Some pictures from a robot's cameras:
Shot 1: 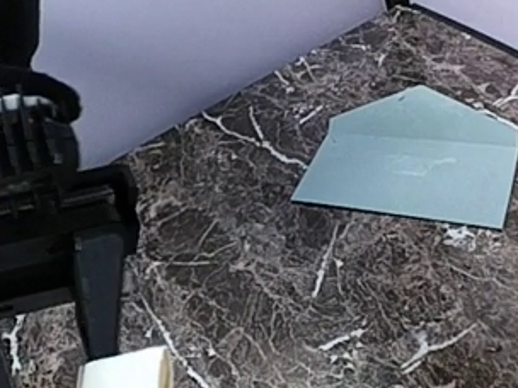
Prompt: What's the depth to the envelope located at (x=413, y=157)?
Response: About 596 millimeters from the camera.

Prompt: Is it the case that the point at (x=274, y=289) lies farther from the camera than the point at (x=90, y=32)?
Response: No.

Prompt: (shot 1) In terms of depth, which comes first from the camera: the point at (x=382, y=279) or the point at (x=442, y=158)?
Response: The point at (x=382, y=279) sits closer.

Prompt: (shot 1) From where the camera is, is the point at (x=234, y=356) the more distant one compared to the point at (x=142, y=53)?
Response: No.

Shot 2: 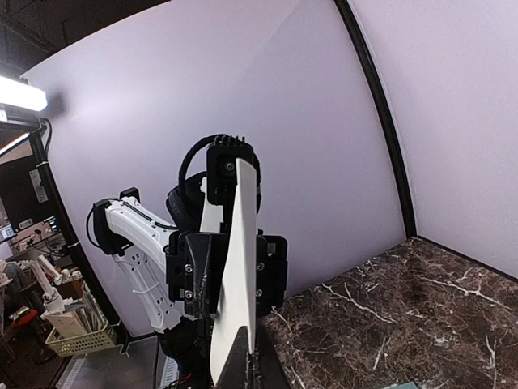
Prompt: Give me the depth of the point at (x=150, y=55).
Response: Around 662 millimeters.

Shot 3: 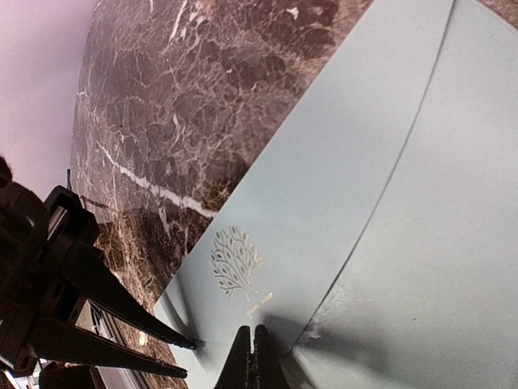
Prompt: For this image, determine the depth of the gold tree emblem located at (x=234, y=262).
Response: Its depth is about 101 millimeters.

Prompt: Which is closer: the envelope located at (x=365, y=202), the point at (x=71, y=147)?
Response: Pretty sure it's the envelope located at (x=365, y=202).

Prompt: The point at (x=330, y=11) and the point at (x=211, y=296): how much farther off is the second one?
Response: Just about 47 millimeters.

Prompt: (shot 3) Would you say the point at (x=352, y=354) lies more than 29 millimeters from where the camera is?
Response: Yes.

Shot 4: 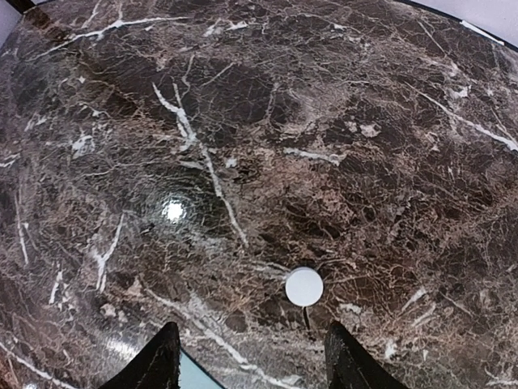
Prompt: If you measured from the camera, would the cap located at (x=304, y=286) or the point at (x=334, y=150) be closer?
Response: Pretty sure it's the cap located at (x=304, y=286).

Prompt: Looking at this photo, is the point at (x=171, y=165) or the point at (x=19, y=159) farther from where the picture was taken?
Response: That's the point at (x=19, y=159).

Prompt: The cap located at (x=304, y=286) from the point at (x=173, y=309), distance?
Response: It's about 100 millimeters.

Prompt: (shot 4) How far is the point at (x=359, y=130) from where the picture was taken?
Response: The point at (x=359, y=130) sits about 196 millimeters away.

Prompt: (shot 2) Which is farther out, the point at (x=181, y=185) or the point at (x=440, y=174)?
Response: The point at (x=440, y=174) is further away.

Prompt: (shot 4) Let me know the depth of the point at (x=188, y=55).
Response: Estimated at 236 millimeters.

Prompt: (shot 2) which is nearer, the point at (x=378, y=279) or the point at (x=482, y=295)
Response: The point at (x=482, y=295) is closest.

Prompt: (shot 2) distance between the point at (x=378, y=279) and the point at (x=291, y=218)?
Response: Straight line: 302 millimeters.

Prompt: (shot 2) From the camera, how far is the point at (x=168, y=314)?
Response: Roughly 525 millimeters.

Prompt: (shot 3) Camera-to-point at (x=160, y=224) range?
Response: It's 155 millimeters away.

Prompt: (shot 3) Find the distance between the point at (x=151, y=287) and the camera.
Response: It's roughly 176 millimeters from the lens.

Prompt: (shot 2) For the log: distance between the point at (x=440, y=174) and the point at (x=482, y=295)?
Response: They're about 345 millimeters apart.

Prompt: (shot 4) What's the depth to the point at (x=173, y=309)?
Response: The depth is 192 millimeters.

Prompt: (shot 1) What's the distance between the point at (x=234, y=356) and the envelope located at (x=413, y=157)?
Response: 274 millimeters or so.

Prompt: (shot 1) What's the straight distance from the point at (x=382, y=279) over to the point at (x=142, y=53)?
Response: roughly 447 millimeters

